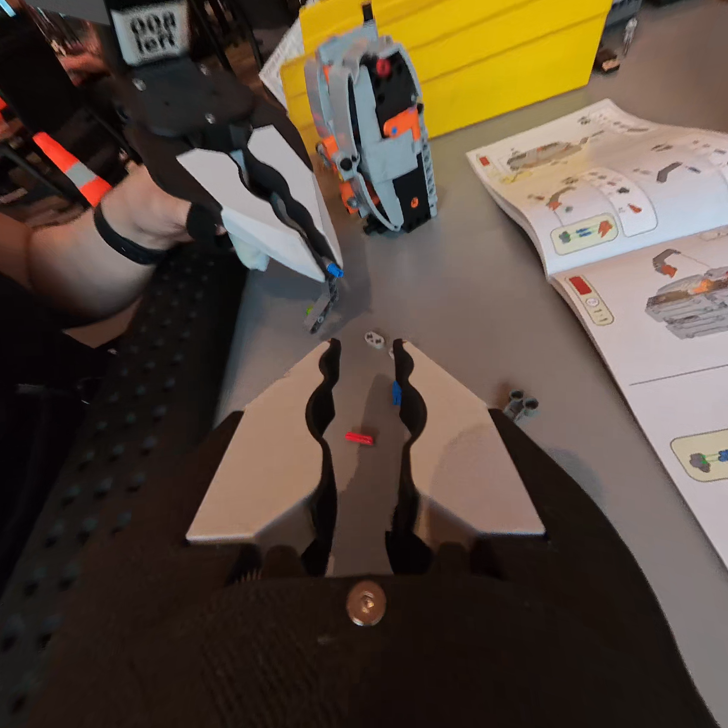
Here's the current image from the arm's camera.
Guess how far the surface at (634, 138) is from the lens. (Unit: mm) Number only. -> 240
Looking at this photo, what's the depth of the surface at (714, 109)? (Unit: mm) Number only. -> 246
Okay, the surface at (676, 24) versus the surface at (32, 89): which one's closer to the camera? -> surface at (676, 24)
